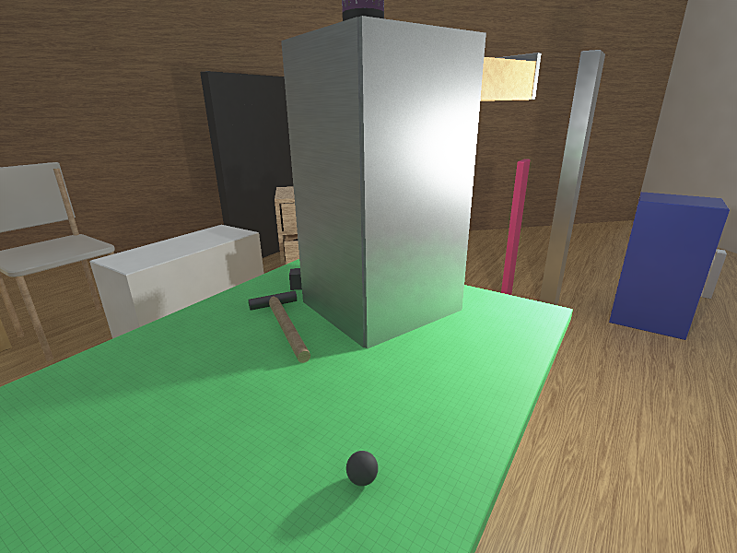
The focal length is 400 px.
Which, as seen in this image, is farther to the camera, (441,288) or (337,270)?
(441,288)

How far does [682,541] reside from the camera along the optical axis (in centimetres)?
108.8

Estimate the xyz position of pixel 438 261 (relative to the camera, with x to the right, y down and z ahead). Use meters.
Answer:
(0.145, -0.031, 0.826)

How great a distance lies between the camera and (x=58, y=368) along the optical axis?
2.412 ft

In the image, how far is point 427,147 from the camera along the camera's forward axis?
715 mm

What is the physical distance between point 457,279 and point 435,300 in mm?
72

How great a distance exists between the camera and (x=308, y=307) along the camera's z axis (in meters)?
0.948

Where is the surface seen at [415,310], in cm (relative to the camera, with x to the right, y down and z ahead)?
(9.6, 6.9, 82.9)

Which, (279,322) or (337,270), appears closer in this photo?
(337,270)

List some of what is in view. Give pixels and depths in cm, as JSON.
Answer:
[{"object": "hammer", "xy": [284, 320], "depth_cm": 84.0}, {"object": "ball", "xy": [362, 468], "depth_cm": 48.0}]

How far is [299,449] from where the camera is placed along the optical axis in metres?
0.553

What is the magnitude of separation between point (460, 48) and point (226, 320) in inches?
27.95

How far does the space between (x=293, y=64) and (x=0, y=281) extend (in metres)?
2.148

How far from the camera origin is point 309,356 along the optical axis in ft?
2.425

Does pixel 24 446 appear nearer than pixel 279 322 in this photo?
Yes

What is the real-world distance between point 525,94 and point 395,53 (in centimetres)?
38.5

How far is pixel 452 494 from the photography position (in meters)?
0.485

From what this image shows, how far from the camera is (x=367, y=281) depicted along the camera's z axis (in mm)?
727
